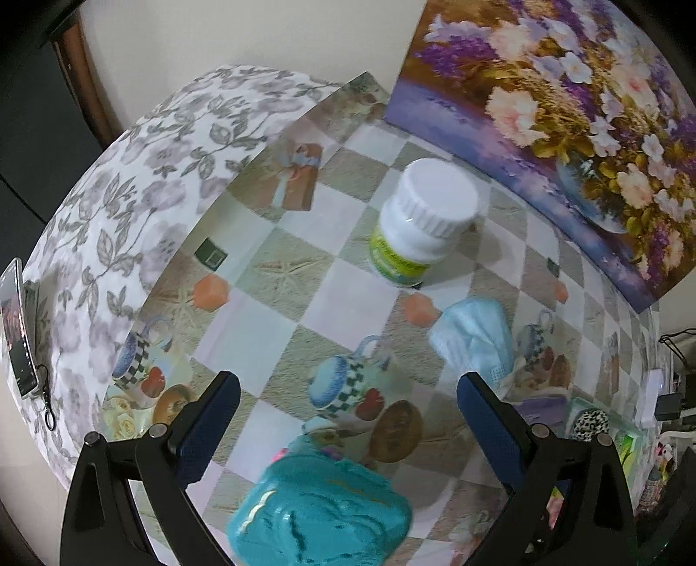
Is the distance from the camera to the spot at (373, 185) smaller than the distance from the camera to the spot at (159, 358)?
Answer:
No
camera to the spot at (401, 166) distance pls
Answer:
28.0 cm
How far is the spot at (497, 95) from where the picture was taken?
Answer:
21.1 cm
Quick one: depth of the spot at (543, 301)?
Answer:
24.8 cm
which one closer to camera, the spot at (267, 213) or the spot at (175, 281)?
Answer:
The spot at (175, 281)
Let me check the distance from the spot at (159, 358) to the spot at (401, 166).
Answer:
31.4 cm
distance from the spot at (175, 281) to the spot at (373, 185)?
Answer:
21.3 cm
